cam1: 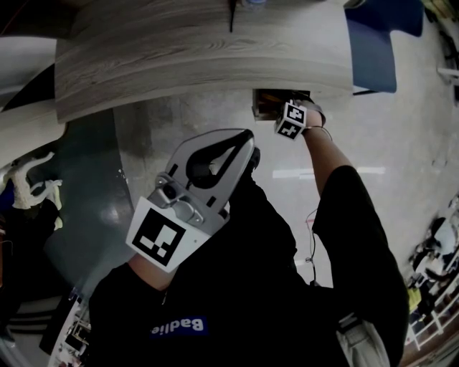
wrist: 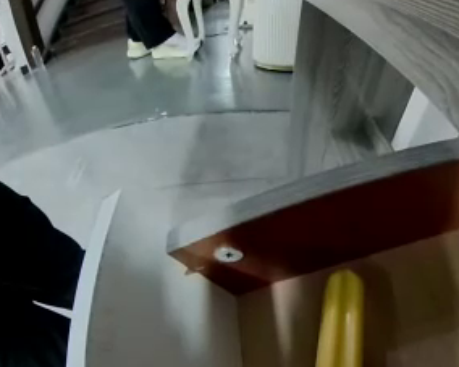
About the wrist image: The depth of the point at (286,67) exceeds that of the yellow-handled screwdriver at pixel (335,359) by 985 mm.
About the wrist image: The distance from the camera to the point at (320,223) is 89 mm.
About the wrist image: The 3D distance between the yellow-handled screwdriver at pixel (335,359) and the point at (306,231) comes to 54 mm.
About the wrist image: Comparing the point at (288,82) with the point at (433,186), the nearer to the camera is the point at (433,186).
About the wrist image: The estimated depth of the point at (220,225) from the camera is 95 mm.
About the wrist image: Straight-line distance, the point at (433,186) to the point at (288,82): 994 mm.
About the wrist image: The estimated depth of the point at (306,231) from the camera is 92 mm.
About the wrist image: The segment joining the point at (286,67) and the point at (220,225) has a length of 1111 mm.
